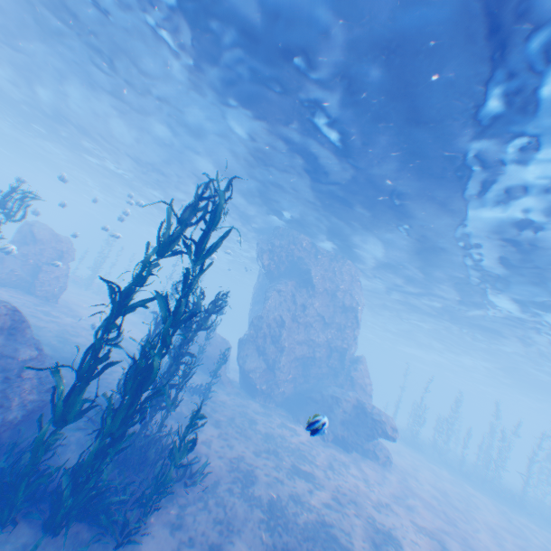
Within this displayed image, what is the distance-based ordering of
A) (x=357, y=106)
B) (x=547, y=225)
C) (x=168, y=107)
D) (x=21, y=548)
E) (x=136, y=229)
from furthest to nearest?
(x=136, y=229) > (x=168, y=107) > (x=547, y=225) > (x=357, y=106) > (x=21, y=548)

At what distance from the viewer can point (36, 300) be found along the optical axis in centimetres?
1872

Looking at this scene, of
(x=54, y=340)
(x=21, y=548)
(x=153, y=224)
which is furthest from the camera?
(x=153, y=224)

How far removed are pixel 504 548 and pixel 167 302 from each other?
19533 mm

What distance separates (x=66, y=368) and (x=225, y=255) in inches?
1476

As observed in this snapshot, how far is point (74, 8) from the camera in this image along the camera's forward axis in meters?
11.4

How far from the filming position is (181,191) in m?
27.2

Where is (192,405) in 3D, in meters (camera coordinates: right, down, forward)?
(-3.88, 6.08, 13.67)

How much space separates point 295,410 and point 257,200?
15295 mm

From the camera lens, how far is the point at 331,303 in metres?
23.2

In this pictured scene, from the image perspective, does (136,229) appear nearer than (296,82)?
No

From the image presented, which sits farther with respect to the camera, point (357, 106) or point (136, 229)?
point (136, 229)

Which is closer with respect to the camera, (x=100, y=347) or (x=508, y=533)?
(x=100, y=347)

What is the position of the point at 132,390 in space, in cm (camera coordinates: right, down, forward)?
(-324, 261, 659)

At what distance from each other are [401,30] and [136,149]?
2073 cm

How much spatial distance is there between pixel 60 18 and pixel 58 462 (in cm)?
1701

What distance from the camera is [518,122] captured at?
8118 millimetres

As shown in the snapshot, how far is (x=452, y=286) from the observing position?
804 inches

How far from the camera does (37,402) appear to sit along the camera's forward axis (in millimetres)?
8334

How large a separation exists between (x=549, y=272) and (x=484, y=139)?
929 cm

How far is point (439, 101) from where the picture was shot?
336 inches

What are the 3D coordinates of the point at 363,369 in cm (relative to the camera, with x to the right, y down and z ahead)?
(684, 732, 2255)

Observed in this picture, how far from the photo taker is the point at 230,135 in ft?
49.1
